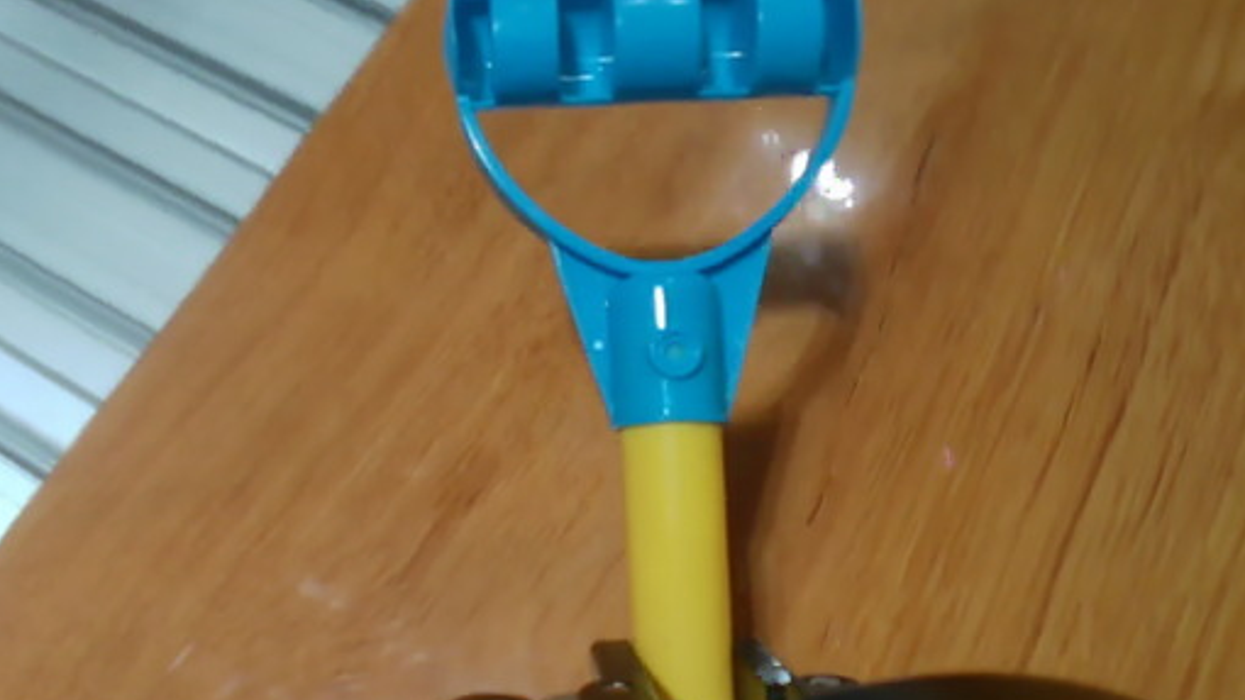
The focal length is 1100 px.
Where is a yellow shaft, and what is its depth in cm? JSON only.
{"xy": [674, 489], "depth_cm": 17.1}
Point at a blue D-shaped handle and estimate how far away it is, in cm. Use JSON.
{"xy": [728, 40], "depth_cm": 18.3}
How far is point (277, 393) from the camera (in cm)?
32.3
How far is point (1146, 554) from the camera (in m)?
0.283
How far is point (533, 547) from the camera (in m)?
0.299
